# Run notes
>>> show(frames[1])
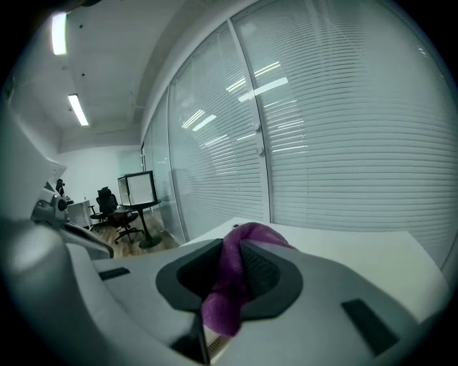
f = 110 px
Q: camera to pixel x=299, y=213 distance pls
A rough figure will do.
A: 40 centimeters.
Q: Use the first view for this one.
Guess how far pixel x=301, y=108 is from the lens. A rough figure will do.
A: 33 centimeters.
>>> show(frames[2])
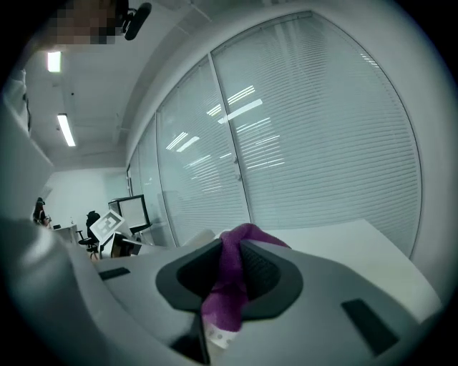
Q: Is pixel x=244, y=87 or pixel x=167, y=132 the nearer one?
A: Pixel x=244, y=87.
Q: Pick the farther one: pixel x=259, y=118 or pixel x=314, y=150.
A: Pixel x=259, y=118.
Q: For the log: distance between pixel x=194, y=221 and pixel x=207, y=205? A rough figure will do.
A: 25 centimeters.
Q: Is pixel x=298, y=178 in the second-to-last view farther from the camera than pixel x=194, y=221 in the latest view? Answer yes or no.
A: No.
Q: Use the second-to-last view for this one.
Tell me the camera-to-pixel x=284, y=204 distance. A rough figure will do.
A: 44 centimeters.
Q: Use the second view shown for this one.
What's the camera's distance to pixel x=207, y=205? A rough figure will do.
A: 83 centimeters.
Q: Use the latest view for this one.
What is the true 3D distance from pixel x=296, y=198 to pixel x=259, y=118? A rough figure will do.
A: 48 centimeters.
